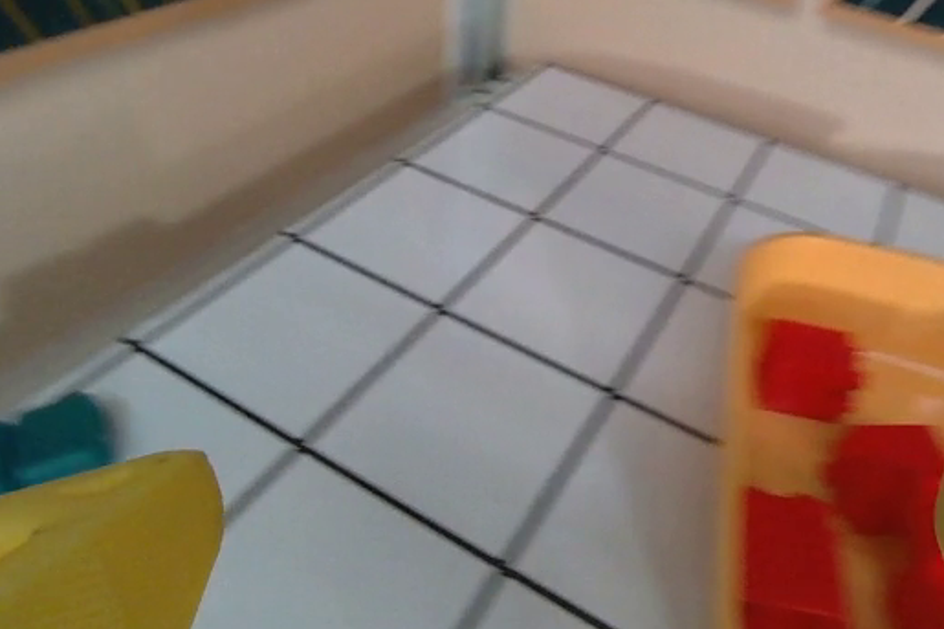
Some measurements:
* **the small teal block seen at column 48, row 442 along-axis distance ahead of gripper:** 133 mm
* **the small teal block seen at column 48, row 442 left-right relation to gripper:** left
* **distance, fingertips to the orange tray seen at column 937, row 303:** 321 mm
